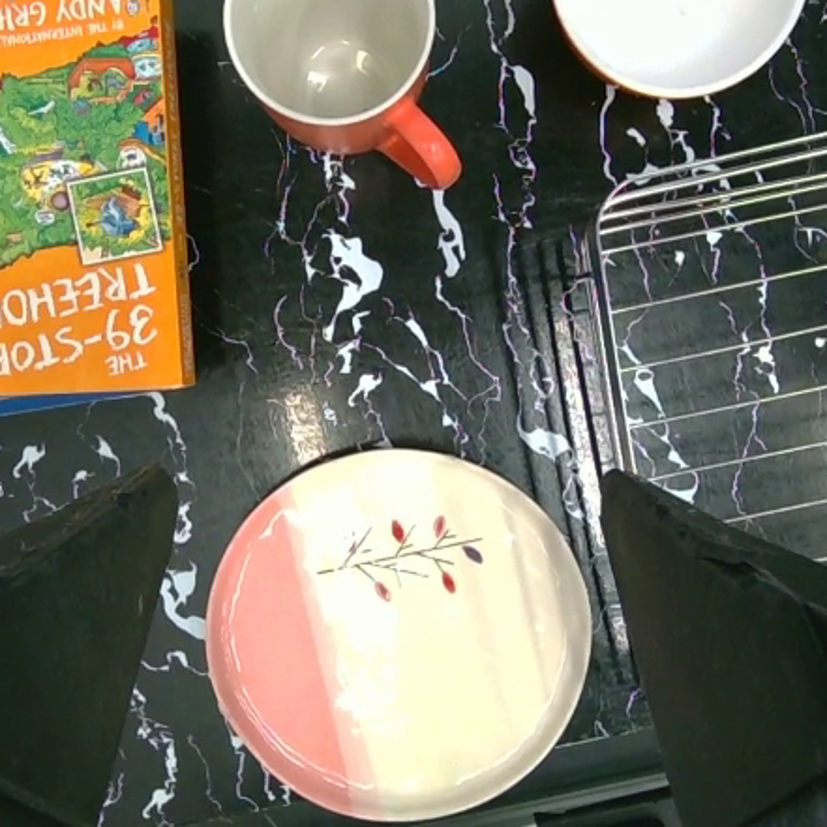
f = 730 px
### If a card slides sideways across the lens and the orange-red mug is still visible after the orange-and-green paperback book is hidden, which side did the card come from, right or left?
left

### If you average the pixel positions of the orange-red mug and the orange-and-green paperback book, is the result to the right or left of the orange-red mug?
left

